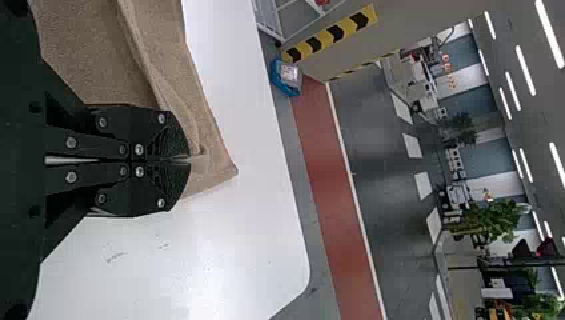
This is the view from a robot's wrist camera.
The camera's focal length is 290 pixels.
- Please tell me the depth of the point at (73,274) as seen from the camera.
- 0.8 feet.
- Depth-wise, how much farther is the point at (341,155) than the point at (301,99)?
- 1.5 feet.
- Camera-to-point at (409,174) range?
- 18.7 feet.
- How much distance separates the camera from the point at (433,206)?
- 23.4 feet.
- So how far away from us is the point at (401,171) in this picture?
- 16.9 feet.
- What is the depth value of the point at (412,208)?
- 16.8 feet.
